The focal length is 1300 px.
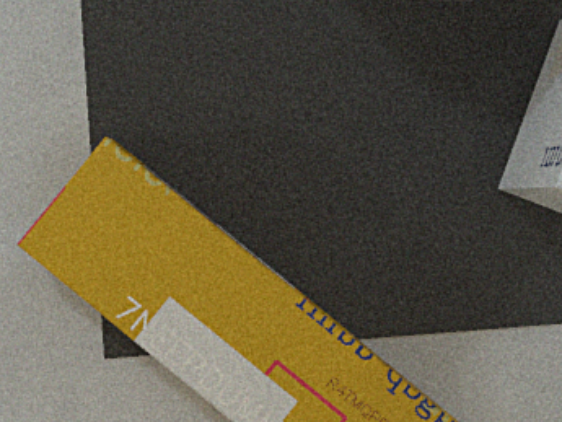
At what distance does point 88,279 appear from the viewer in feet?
1.493

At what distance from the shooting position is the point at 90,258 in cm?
45.5

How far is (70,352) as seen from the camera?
0.493m

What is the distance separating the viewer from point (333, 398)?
459mm

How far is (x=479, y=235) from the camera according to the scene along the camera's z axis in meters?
0.496

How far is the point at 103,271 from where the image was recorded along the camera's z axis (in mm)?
455

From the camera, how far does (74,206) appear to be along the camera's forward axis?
1.492 ft
